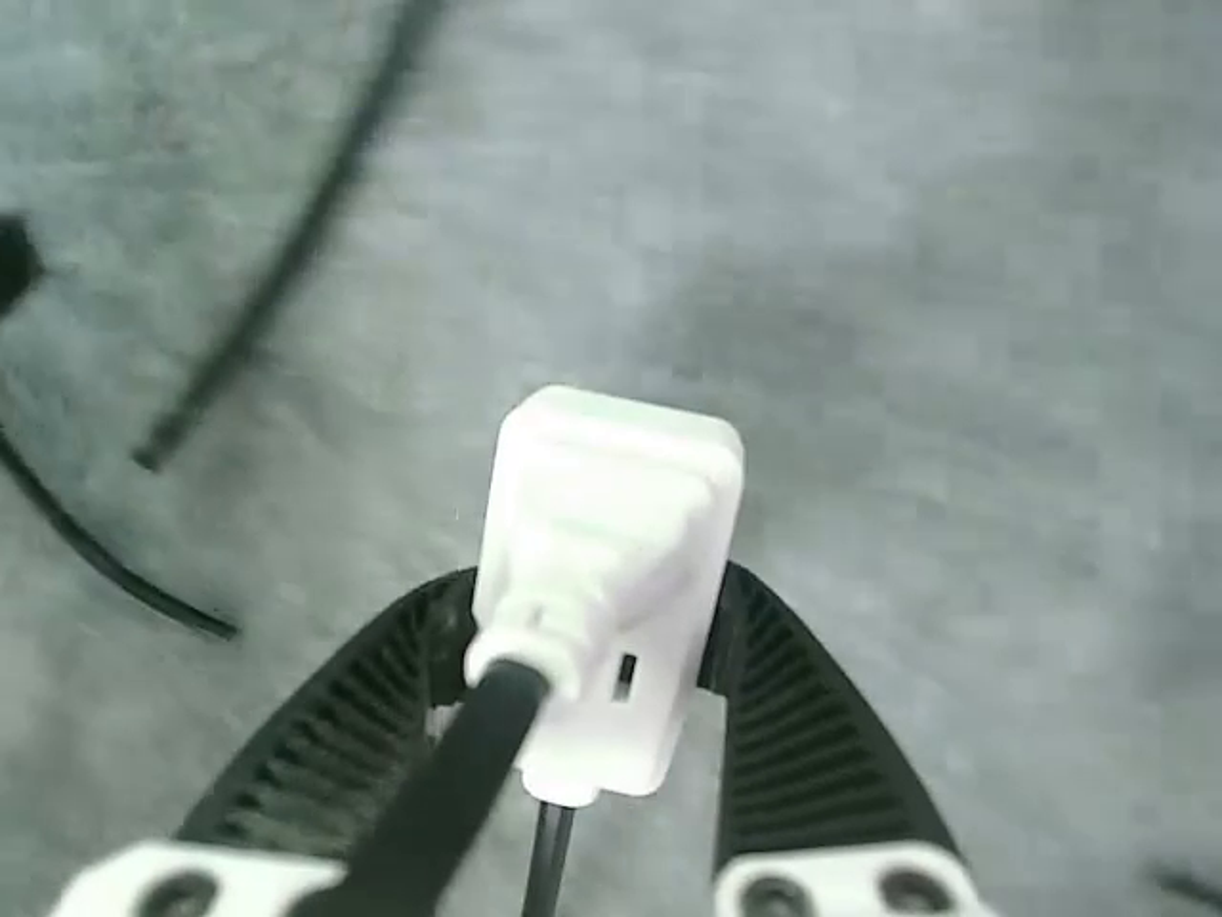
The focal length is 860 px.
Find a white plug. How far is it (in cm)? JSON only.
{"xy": [613, 501], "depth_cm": 11.1}
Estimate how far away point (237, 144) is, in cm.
15.4
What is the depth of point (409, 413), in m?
0.17
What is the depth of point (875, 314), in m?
0.15
